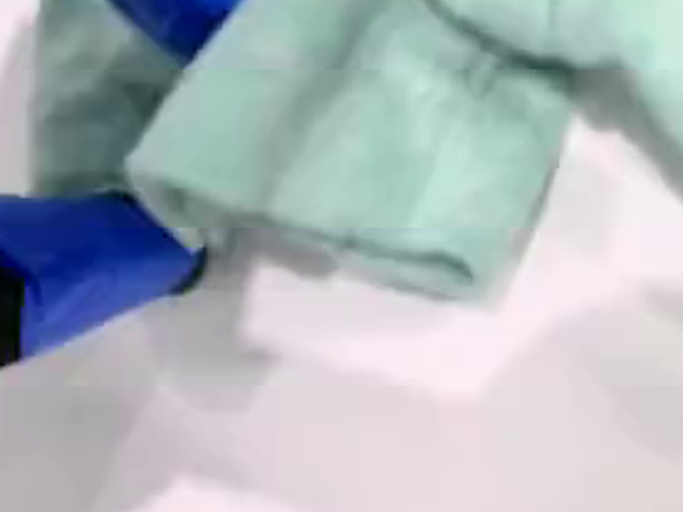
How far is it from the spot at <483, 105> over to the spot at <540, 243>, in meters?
0.014 m
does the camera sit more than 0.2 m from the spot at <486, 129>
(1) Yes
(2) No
2
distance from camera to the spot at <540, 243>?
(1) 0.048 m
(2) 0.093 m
2
